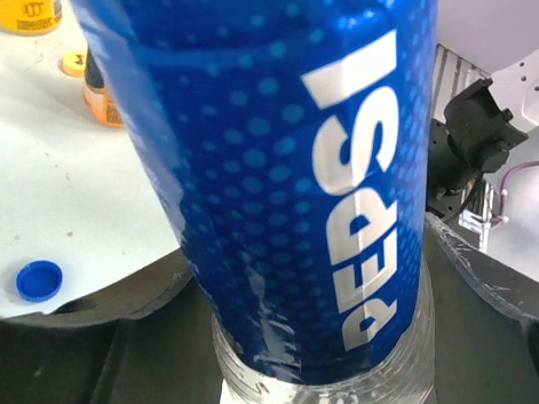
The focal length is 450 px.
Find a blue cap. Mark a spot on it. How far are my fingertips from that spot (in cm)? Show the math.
Where the fingertips would meet: pixel (330, 220), depth ≈ 14.9 cm
Blue cap: pixel (40, 277), depth ≈ 35.1 cm
Ahead = object depth - fingertip depth = 35.1 - 14.9 = 20.2 cm
Right of the fingertips ≈ -23.2 cm
Down from the fingertips ≈ 7.0 cm
Straight-line distance = √(ahead² + right² + down²) = √(20.2² + (-23.2)² + 7.0²) = 31.5 cm
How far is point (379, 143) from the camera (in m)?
0.066
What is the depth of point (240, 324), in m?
0.087
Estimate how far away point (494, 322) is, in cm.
7.1
